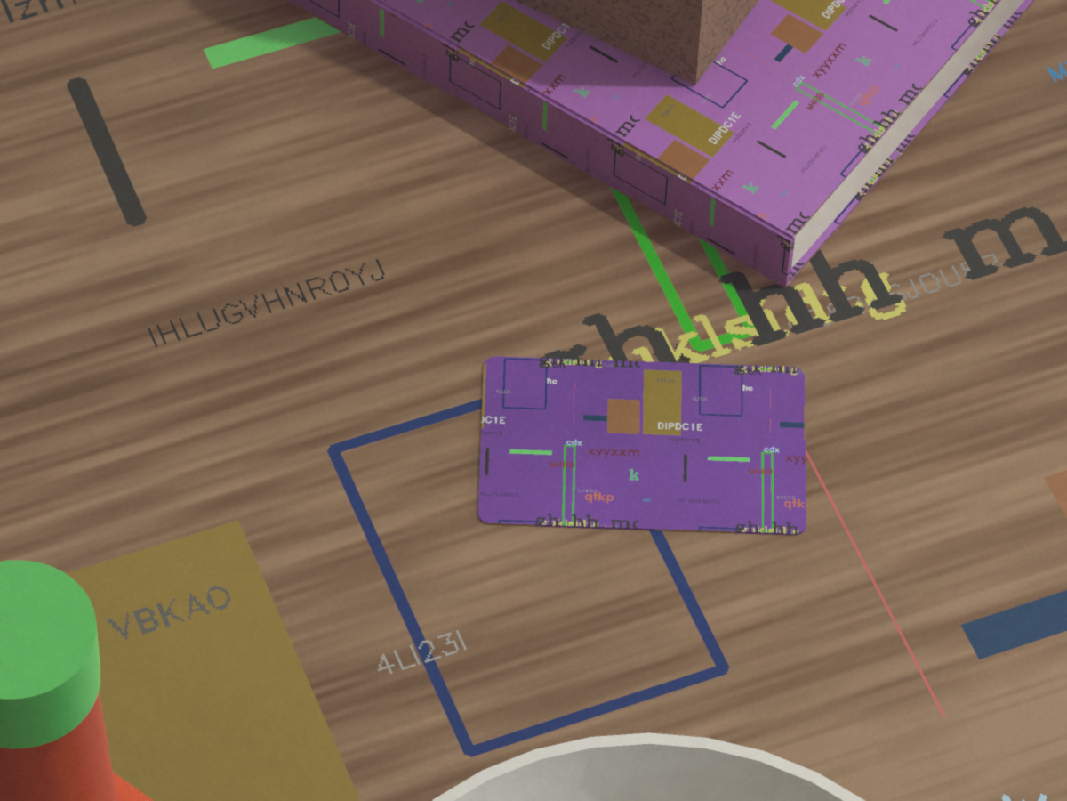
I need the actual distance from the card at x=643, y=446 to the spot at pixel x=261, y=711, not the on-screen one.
0.13 m
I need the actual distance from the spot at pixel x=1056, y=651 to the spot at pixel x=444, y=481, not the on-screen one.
0.17 m
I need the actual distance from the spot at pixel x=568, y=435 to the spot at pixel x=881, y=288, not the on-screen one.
0.10 m
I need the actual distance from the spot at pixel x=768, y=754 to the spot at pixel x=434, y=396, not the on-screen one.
0.18 m
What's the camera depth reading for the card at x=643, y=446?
1.25 m
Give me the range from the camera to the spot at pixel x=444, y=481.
1.24 m
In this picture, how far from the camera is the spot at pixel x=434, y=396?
1.26 m
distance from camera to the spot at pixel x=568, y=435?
1.25 m
